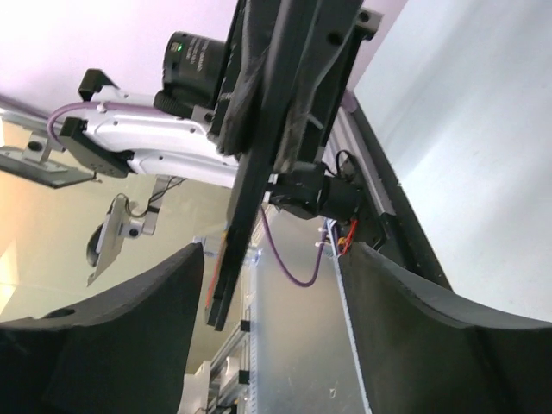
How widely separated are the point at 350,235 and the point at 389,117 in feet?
0.64

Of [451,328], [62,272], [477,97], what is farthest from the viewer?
[62,272]

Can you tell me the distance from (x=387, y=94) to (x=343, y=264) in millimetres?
286

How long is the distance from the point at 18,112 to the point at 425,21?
35.53 inches

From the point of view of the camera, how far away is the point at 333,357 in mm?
477

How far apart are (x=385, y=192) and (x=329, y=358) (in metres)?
0.25

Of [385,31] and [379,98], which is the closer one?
[379,98]

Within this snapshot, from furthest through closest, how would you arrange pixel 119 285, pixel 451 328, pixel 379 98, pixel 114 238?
pixel 114 238 > pixel 379 98 > pixel 119 285 > pixel 451 328

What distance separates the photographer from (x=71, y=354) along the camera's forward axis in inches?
2.12

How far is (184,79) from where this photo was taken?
0.856 ft

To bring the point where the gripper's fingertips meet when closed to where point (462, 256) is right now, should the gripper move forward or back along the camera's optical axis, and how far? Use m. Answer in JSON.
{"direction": "forward", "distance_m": 0.179}

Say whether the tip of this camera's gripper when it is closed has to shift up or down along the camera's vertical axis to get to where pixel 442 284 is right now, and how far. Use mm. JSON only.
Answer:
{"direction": "down", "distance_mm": 62}

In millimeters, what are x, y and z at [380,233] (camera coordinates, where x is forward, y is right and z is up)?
(446, 133, -32)

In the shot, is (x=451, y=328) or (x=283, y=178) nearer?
(x=451, y=328)

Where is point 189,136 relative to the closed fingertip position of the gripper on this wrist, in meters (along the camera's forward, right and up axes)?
(0.211, -0.096, 0.094)

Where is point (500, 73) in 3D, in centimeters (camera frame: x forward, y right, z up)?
(34.5, 22.8, 14.0)

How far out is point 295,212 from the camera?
1.593 feet

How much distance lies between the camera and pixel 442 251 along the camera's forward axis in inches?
13.95

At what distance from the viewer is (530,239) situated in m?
0.27

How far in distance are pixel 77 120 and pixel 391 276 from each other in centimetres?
39.9

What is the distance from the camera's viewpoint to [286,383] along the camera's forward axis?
1.937 feet

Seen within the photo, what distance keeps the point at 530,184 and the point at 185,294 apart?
0.993ft

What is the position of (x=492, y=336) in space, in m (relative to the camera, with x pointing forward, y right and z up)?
(0.049, 0.031, -0.019)

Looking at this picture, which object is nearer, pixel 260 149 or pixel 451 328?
pixel 451 328

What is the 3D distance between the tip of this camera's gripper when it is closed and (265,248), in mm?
774

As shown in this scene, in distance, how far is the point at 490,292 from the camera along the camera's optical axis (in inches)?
11.48

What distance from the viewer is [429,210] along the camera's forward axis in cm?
38.7
